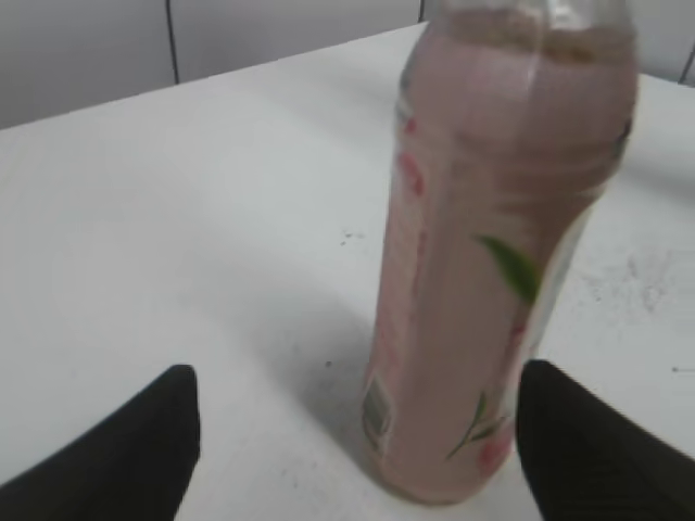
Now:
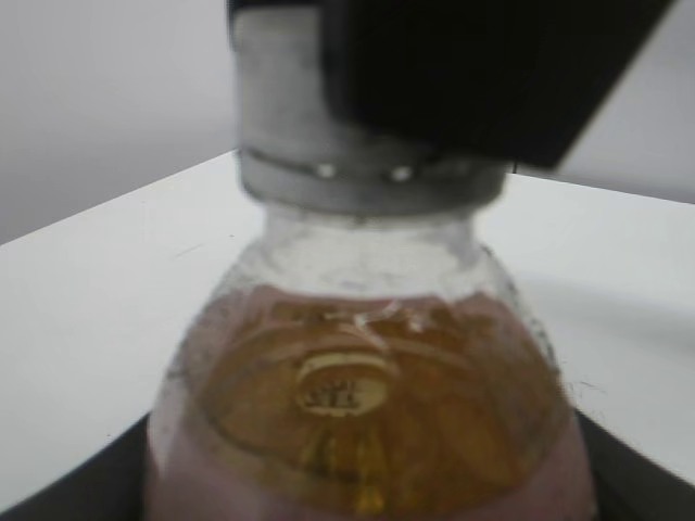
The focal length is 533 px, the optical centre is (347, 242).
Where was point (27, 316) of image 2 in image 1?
[234, 124]
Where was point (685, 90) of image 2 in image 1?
out of view
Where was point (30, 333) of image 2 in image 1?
[237, 135]
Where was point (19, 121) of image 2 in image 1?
out of view
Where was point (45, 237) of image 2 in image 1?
[243, 75]
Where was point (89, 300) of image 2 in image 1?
[276, 122]
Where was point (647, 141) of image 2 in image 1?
out of view
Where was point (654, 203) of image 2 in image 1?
out of view
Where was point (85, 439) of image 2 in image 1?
[275, 200]
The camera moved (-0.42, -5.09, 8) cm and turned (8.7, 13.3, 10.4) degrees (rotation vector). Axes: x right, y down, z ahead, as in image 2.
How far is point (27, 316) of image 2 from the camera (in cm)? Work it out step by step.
Match in image 1: (234, 124)
Lens distortion: small
Without the rotation = (234, 124) rotated by (-8.7, -13.3, -10.4) degrees = (86, 236)
Parallax in y = 236 - 316 = -80 px
Pixels from centre = 236 - 242 = -6 px
Depth = (focal length * move down - pixels from centre * move ahead) / parallax = (533 * (-5.09) - (-6) * 8) / (-80) = (-2712.97 - (-48)) / (-80) = -2664.97 / (-80) = 33.3 cm
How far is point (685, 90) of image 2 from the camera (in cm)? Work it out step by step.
Match in image 1: out of view, so can't triangulate
Estimated depth: about 48.8 cm
